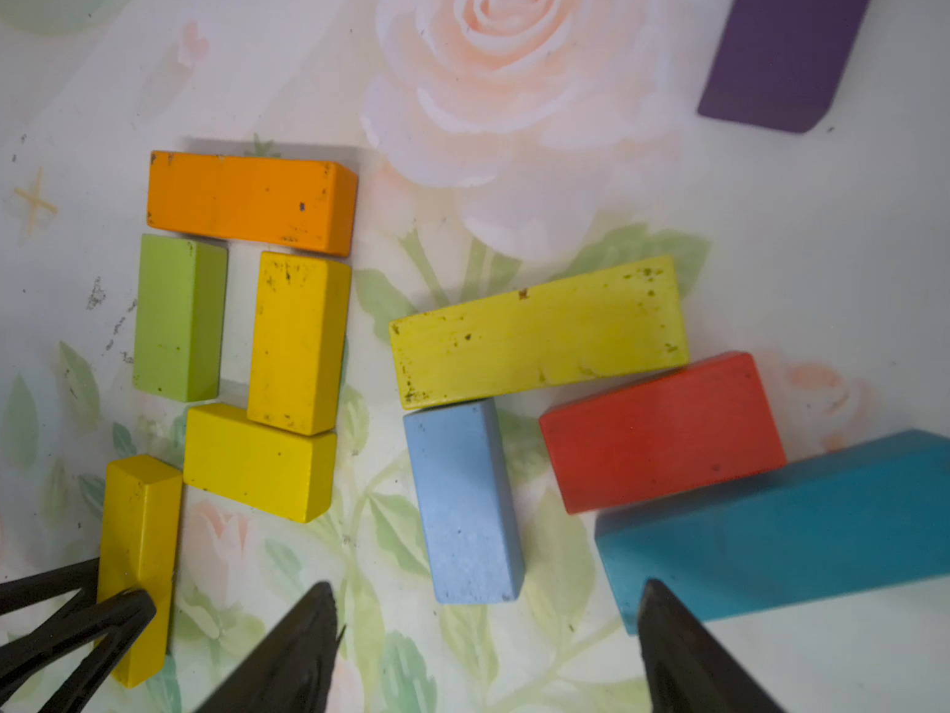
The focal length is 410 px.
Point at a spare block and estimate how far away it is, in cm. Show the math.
Location: (659, 430)
Edges: (555, 472), (769, 405)
Size in pixels = √((769 − 555)² + (472 − 405)²) = 224 px
True size ≈ 5.9 cm
Distance from the camera = focal length × true size ÷ size in pixels = 410 × 5.9 ÷ 224 = 10.8 cm
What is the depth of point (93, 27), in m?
0.187
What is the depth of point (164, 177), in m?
0.163
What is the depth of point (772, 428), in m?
0.108
